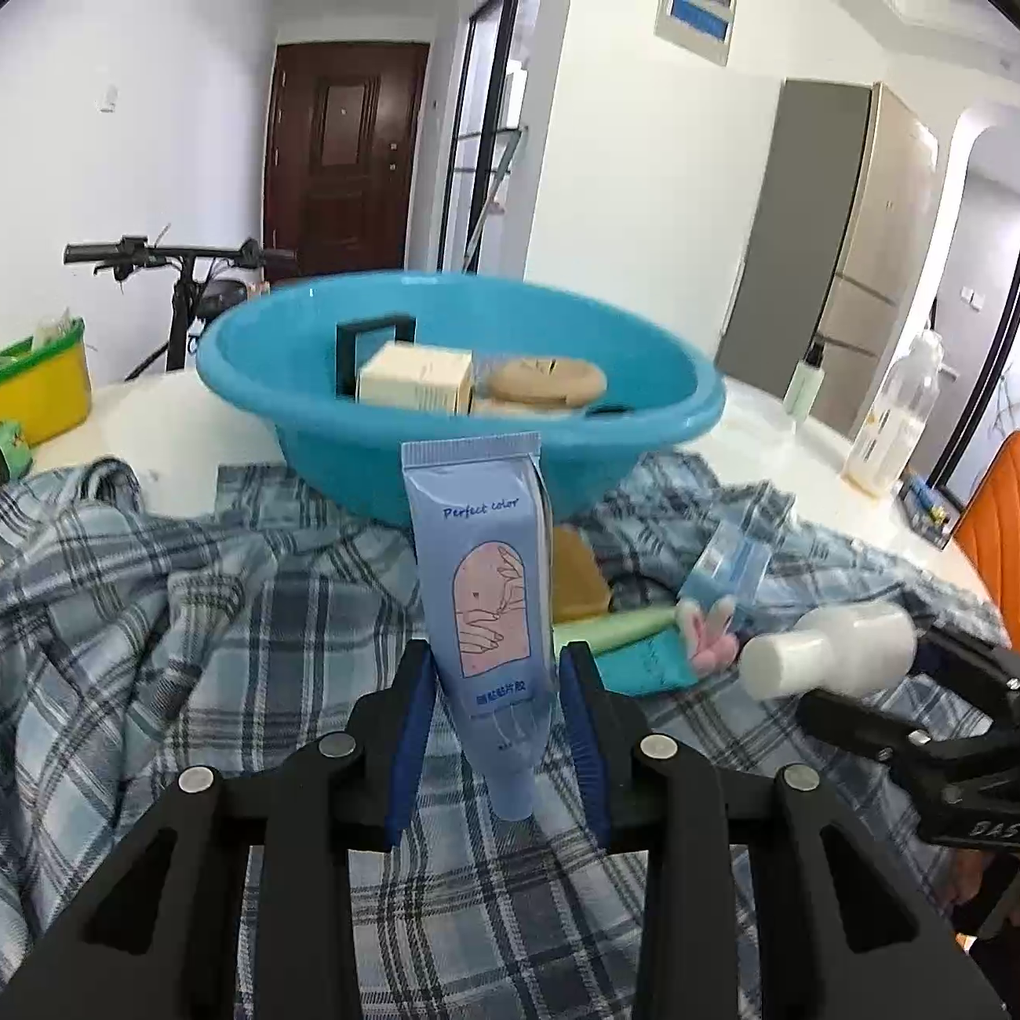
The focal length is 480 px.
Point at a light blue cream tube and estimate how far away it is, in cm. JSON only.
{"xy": [482, 519], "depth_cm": 10.7}
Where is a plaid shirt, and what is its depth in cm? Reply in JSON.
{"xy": [129, 650], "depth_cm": 15.5}
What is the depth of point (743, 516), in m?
0.313
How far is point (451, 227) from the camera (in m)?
2.666
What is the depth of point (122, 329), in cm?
98.4
